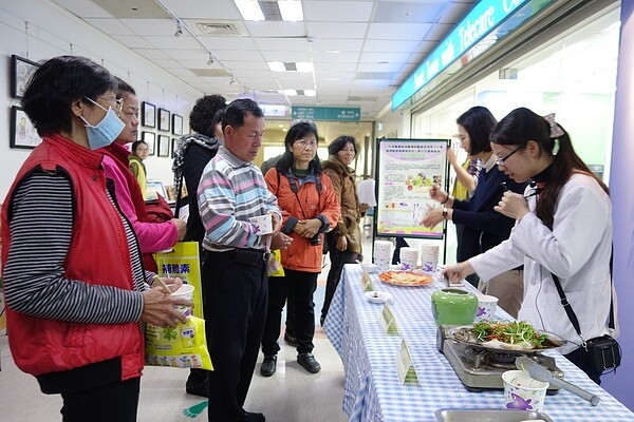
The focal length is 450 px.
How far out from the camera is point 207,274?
181 cm

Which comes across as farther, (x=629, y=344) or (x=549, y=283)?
(x=629, y=344)

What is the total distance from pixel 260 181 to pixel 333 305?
2.41ft

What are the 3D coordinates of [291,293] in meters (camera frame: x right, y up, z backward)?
(-0.17, -0.54, -2.95)

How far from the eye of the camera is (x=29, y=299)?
911 millimetres

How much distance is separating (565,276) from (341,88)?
316 inches

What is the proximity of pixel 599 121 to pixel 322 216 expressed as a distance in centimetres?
206

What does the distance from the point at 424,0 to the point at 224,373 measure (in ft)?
12.4

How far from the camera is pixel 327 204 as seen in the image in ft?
9.12

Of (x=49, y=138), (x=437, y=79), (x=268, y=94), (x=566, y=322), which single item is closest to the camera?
(x=49, y=138)

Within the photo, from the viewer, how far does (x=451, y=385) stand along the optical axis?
105cm

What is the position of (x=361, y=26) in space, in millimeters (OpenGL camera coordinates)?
(495, 2031, -4977)

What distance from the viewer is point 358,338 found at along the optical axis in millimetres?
1474

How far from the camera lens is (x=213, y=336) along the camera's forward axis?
179 centimetres

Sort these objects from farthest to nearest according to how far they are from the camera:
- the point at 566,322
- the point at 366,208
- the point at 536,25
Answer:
the point at 366,208
the point at 536,25
the point at 566,322

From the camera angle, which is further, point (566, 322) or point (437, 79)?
point (437, 79)

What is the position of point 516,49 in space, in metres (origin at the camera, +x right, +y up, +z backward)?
(1.65, 1.34, -3.74)

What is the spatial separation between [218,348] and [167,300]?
30.6 inches

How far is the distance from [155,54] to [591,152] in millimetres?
5566

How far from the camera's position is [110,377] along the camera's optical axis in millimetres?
1024

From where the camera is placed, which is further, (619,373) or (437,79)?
(437,79)

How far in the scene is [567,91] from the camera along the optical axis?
3.42m

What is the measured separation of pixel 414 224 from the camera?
3643 mm
